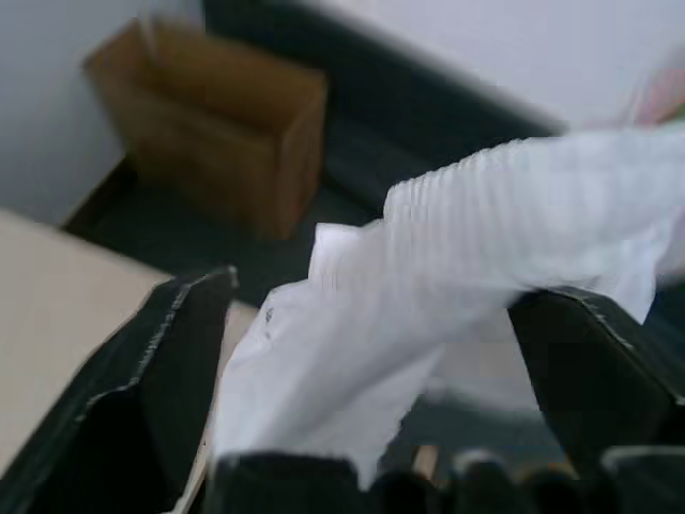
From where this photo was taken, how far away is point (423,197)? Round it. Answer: Roughly 0.09 metres from the viewpoint.
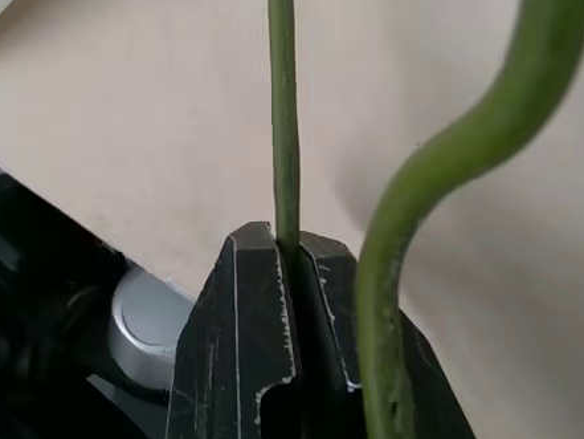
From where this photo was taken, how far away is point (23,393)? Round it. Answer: Roughly 0.34 metres from the viewpoint.
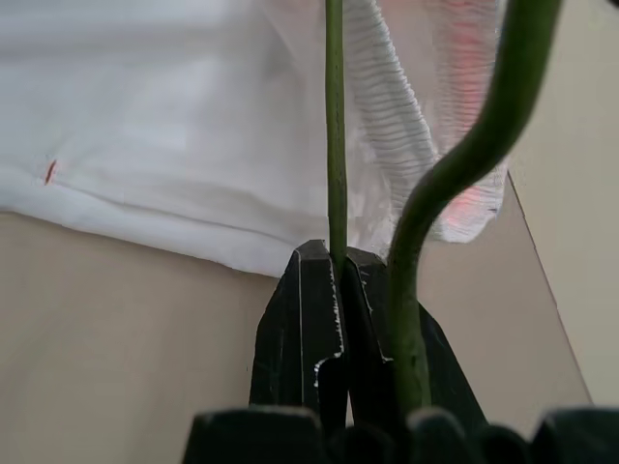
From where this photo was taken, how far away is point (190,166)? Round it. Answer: Roughly 0.19 metres from the viewpoint.
